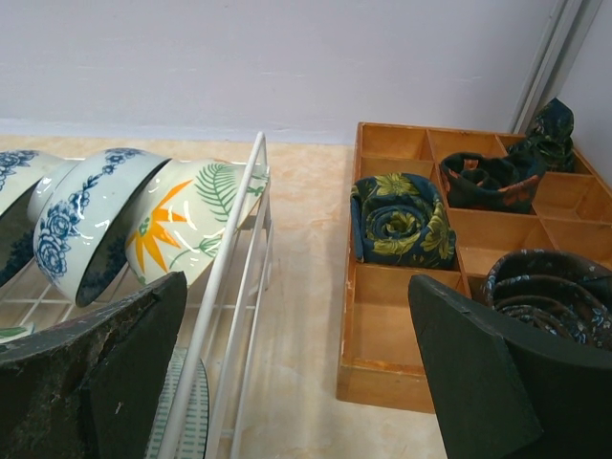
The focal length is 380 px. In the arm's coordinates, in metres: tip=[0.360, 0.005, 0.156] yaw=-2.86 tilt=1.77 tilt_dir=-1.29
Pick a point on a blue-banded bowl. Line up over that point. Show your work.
Blue-banded bowl: at (92, 220)
Where the gripper would land: (295, 440)
Error right in the picture ≈ -0.112 m
Error up in the picture ≈ 0.059 m
Picture right, in the arm's axes = (cos(yaw), sin(yaw)) = (cos(-2.86), sin(-2.86)) = (-0.961, -0.278)
Picture up, in the arm's axes = (-sin(yaw), cos(yaw)) = (0.278, -0.961)
Move = error right · picture right + error up · picture up = -0.112 · (-0.961, -0.278) + 0.059 · (0.278, -0.961) = (0.124, -0.026) m
New position = tip + move = (0.360, 0.005) + (0.124, -0.026) = (0.484, -0.021) m
Length of the move = √(0.124² + (-0.026)²) = 0.127 m
Lined up before the move (within 0.02 m)? 0.127 ≥ 0.02, so no
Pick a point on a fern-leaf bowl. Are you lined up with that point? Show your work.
Fern-leaf bowl: at (191, 226)
Where the gripper would land: (295, 440)
Error right in the picture ≈ -0.059 m
Error up in the picture ≈ 0.062 m
Picture right, in the arm's axes = (cos(yaw), sin(yaw)) = (cos(-2.86), sin(-2.86)) = (-0.961, -0.278)
Picture up, in the arm's axes = (-sin(yaw), cos(yaw)) = (0.278, -0.961)
Move = error right · picture right + error up · picture up = -0.059 · (-0.961, -0.278) + 0.062 · (0.278, -0.961) = (0.074, -0.043) m
New position = tip + move = (0.360, 0.005) + (0.074, -0.043) = (0.434, -0.038) m
Length of the move = √(0.074² + (-0.043)²) = 0.086 m
Lined up (within 0.02 m)? 0.086 ≥ 0.02, so no
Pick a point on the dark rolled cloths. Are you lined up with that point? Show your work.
Dark rolled cloths: at (401, 219)
Where the gripper would land: (295, 440)
Error right in the picture ≈ 0.090 m
Error up in the picture ≈ 0.158 m
Picture right, in the arm's axes = (cos(yaw), sin(yaw)) = (cos(-2.86), sin(-2.86)) = (-0.961, -0.278)
Picture up, in the arm's axes = (-sin(yaw), cos(yaw)) = (0.278, -0.961)
Move = error right · picture right + error up · picture up = 0.090 · (-0.961, -0.278) + 0.158 · (0.278, -0.961) = (-0.043, -0.177) m
New position = tip + move = (0.360, 0.005) + (-0.043, -0.177) = (0.317, -0.172) m
Length of the move = √((-0.043)² + (-0.177)²) = 0.182 m
Lined up (within 0.02 m)? 0.182 ≥ 0.02, so no
